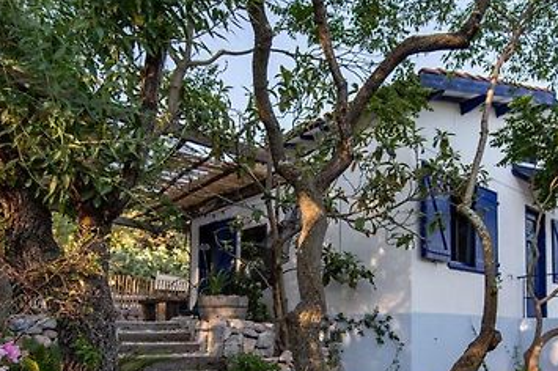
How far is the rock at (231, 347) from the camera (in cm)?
777.0
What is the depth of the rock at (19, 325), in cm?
496.1
